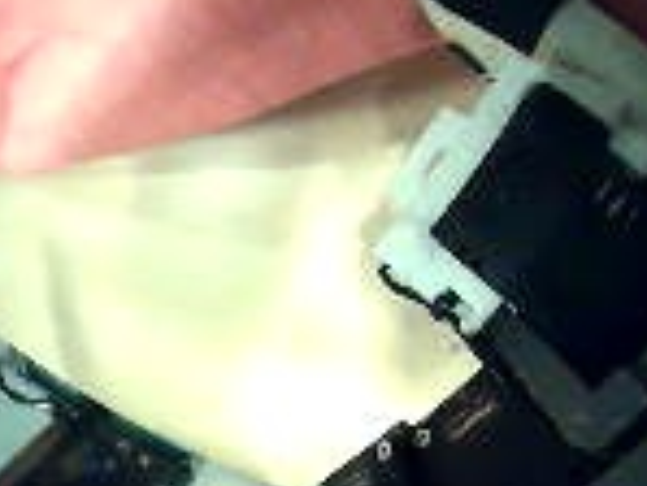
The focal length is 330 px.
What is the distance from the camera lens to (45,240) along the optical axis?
0.20 m

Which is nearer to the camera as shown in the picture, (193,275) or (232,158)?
(232,158)

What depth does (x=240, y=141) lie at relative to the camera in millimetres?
147

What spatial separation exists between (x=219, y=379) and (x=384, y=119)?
7.12 inches

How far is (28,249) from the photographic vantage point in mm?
207

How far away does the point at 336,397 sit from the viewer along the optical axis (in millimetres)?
181

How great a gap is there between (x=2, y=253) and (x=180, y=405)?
22.7 centimetres

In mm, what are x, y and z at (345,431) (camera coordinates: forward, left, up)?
(188, -16, -118)

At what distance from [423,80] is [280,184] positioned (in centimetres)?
7.6

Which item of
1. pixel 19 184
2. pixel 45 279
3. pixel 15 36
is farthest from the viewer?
pixel 45 279

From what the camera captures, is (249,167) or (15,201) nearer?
(249,167)

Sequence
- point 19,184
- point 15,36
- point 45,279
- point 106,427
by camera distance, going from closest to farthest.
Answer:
point 15,36
point 19,184
point 45,279
point 106,427

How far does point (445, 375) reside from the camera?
0.16 m

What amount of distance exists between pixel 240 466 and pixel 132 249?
0.630 ft

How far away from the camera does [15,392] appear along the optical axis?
38.5cm

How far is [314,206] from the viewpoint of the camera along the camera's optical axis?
150 millimetres

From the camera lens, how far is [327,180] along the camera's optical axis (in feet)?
0.48

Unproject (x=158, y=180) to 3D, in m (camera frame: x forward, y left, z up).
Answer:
(0.162, 0.088, 0.035)

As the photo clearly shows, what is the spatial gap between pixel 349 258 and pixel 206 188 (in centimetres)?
7.9

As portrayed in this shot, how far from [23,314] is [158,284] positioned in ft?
0.68

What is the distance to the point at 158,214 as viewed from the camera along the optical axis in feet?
0.55

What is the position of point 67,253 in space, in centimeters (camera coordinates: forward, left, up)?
(19.6, 18.6, -0.6)

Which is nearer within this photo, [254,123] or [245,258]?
[254,123]
